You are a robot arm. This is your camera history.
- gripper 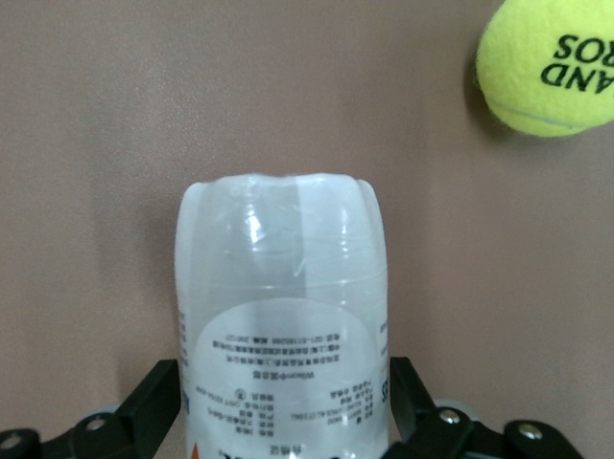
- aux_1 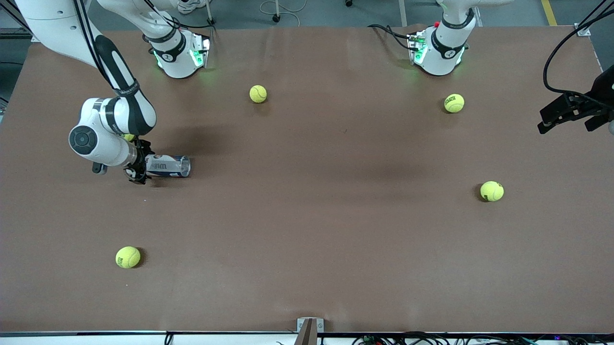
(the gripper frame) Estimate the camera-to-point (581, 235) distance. 20.1cm.
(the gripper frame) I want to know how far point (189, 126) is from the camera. 16.3cm.
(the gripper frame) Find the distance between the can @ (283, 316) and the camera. 10.1cm.
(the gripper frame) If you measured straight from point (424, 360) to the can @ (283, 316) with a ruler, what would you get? 11.7cm.
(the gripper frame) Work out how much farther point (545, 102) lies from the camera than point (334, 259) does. 3.7cm.
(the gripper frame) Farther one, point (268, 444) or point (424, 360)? Point (424, 360).
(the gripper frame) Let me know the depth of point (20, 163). 15.2cm.
